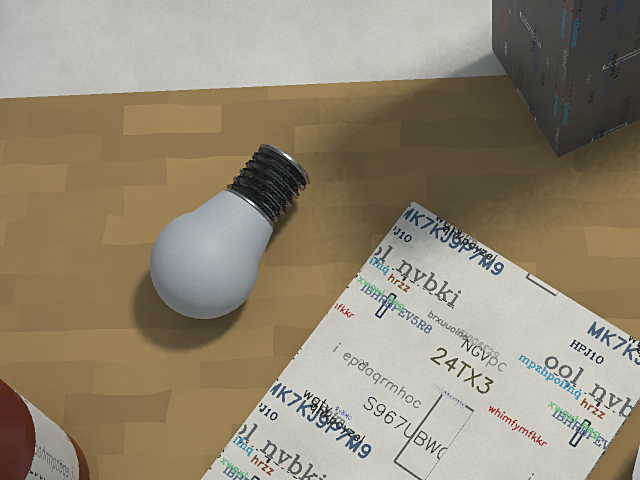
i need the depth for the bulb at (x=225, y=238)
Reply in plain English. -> 19.8 inches from the camera.
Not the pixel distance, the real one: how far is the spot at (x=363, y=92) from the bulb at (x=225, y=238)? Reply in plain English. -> That's roughly 4.1 inches.
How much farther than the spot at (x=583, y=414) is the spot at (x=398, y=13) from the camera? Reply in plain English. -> Around 3.5 inches, I think.
